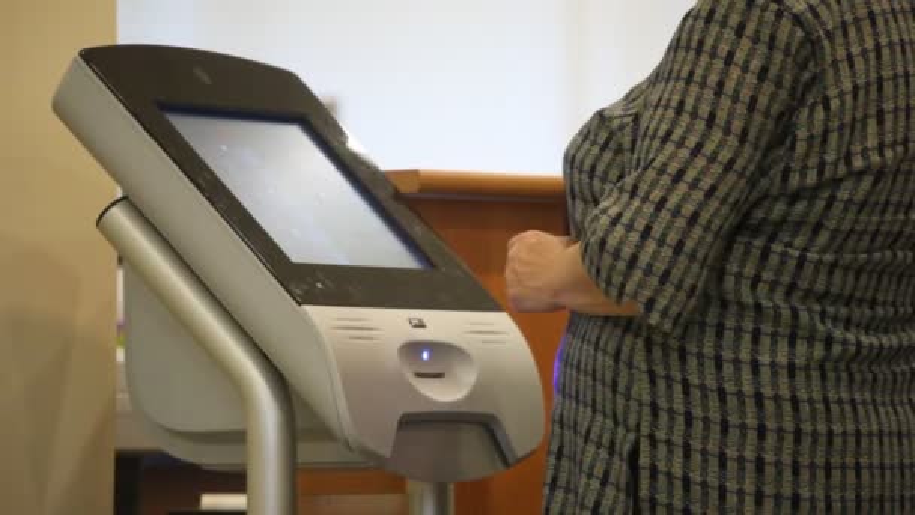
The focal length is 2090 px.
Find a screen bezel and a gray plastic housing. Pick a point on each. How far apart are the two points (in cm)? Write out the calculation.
Screen bezel: pixel (297, 106), depth ≈ 196.0 cm
Gray plastic housing: pixel (307, 342), depth ≈ 168.4 cm
Difference in the image plane ≈ 21.3 cm
Depth difference = 196.0 − 168.4 = 27.6 cm
Distance = √(difference in the image plane² + depth difference²) = √(21.3² + 27.6²) = 34.9 cm
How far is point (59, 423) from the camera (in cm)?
224.3
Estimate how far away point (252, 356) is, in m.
1.740
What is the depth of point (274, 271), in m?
1.711
